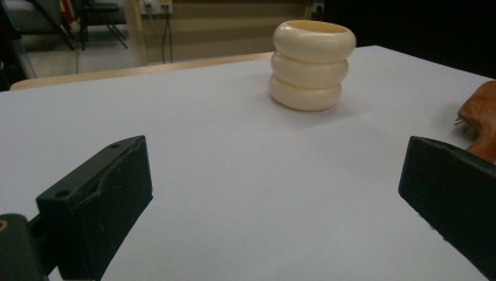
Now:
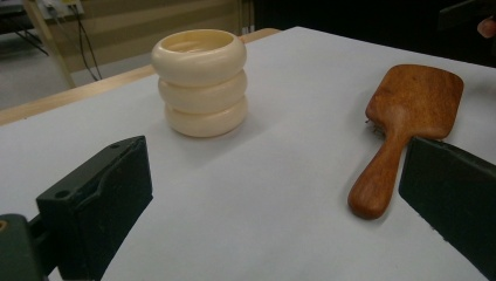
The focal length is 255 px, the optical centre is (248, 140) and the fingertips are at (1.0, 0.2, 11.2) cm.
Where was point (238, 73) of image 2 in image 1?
[343, 60]
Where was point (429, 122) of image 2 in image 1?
out of view
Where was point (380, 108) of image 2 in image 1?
[476, 110]
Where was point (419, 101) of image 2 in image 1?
out of view
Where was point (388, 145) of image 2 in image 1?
[485, 139]
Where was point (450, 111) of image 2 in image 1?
out of view
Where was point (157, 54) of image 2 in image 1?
[281, 30]
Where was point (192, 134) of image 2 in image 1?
[291, 104]
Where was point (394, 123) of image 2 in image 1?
[492, 123]
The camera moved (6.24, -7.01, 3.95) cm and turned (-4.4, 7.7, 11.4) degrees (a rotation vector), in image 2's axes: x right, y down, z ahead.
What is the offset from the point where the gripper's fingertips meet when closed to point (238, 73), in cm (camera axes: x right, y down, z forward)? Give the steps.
In image 1: (343, 60)
Lens distortion: small
Without the rotation = (343, 60) rotated by (4.4, -7.7, -11.4) degrees = (289, 27)
Shift in x = 289 - 238 = 51 px
Pixels from centre = 289 - 248 = 41 px
Depth = (focal length · move right - pixels from centre · move ahead) / shift = (255 · 6.24 - 41 · 3.95) / 51 = (1591.2 - 161.95) / 51 = 1429.25 / 51 = 28.0 cm
Right of the camera = (x - centre x) · depth / focal length = (238 - 248) · 28.0 / 255 = -1.1 cm
Down from the camera = (y - centre y) · depth / focal length = (73 - 140) · 28.0 / 255 = -7.4 cm
From the fingertips = (right, down, depth) - fingertips = (-1.1, -7.4, 28.0) - (1.0, 0.2, 11.2) = (-2.1, -7.6, 16.8) cm
Between the fingers? no
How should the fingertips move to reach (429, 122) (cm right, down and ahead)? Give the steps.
In image 1: out of view, so can't triangulate
Estimated depth ≈ 25.4 cm
Right of the camera ≈ 18.3 cm
Down from the camera ≈ -1.8 cm
From the fingertips = (right, down, depth) - fingertips = (18.3, -1.8, 25.4) - (1.0, 0.2, 11.2) = (17.3, -2.0, 14.2) cm
Between the fingers? no
